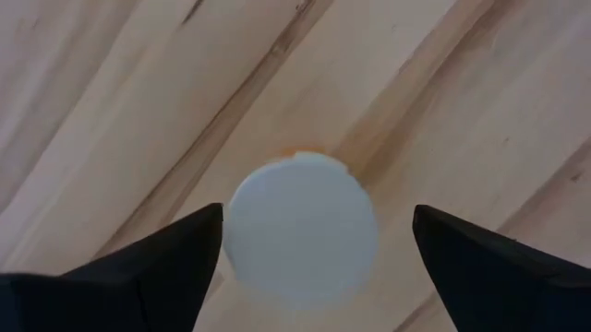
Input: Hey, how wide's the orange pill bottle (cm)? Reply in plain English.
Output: Somewhere near 4.5 cm.
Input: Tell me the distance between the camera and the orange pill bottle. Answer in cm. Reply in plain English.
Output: The depth is 8.6 cm.
